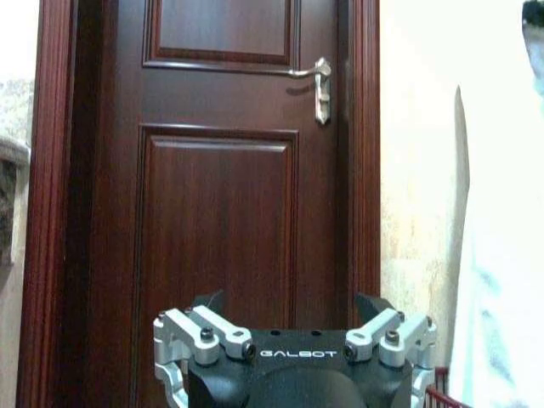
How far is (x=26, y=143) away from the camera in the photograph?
627mm

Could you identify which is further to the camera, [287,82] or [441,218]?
[287,82]

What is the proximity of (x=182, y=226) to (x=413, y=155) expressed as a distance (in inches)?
24.51

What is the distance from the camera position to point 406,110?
707 mm

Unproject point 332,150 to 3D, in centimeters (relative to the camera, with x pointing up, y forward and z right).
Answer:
(12.1, 78.8, 15.9)

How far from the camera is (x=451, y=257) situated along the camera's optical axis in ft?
2.26

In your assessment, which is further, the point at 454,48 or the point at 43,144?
the point at 454,48

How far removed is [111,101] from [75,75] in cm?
10.2

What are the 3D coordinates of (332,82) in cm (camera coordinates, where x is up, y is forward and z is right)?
(26.6, 79.1, 16.0)

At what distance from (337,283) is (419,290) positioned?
19.7 cm

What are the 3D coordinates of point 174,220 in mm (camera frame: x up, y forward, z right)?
(-28, 751, -279)

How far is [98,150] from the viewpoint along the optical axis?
73.8cm

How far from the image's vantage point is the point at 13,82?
0.63m

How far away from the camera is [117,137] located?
748 mm

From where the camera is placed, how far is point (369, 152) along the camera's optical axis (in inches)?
26.65

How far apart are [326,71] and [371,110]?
174 millimetres

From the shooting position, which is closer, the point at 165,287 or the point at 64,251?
the point at 64,251

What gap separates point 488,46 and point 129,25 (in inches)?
38.57

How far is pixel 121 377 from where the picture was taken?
0.72m

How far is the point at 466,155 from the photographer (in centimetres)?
71.1

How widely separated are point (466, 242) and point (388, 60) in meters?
0.40
